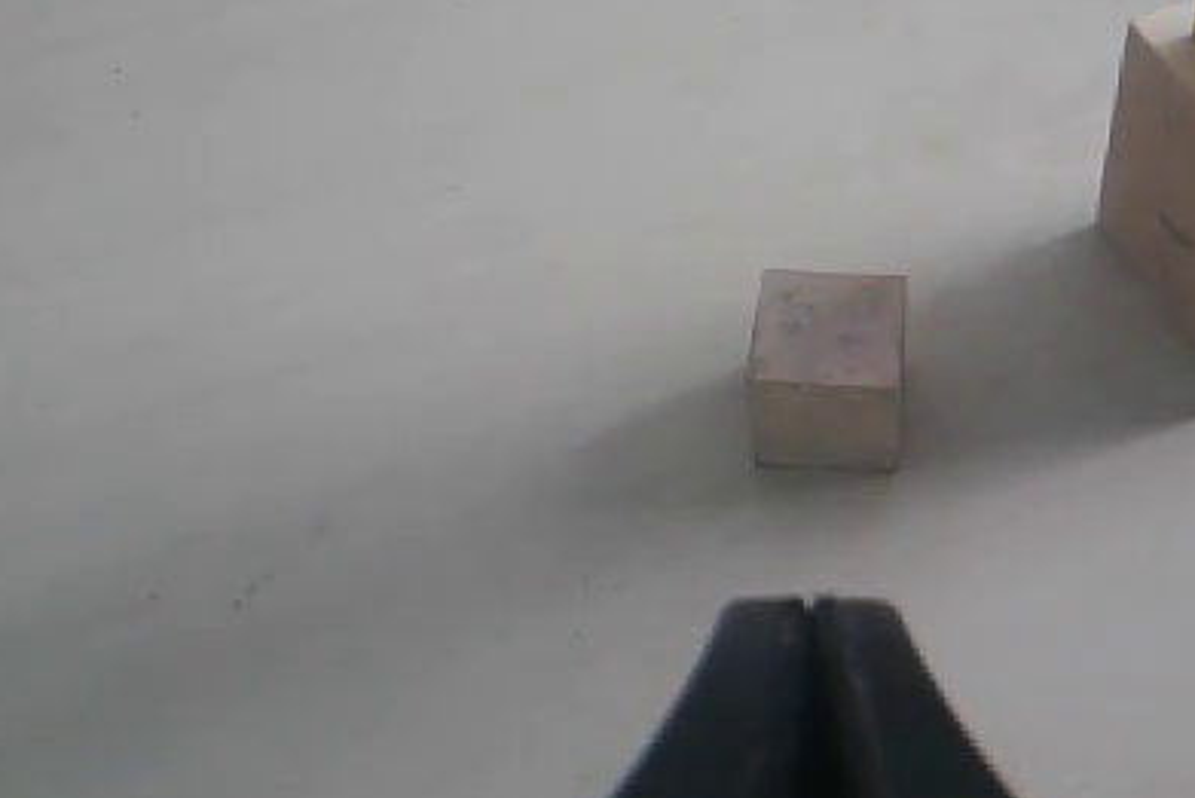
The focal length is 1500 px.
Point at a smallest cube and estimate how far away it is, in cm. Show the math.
Pixel: (829, 331)
Endpoints: (821, 465), (830, 273)
Size in the image = √((830 - 821)² + (465 - 273)²) = 192 px
Real size ≈ 5.2 cm
Depth = focal length × real size / size in the image = 1500 × 5.2 / 192 = 40.6 cm
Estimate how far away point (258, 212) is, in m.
0.487
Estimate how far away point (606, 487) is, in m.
0.412
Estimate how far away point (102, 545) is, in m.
0.406
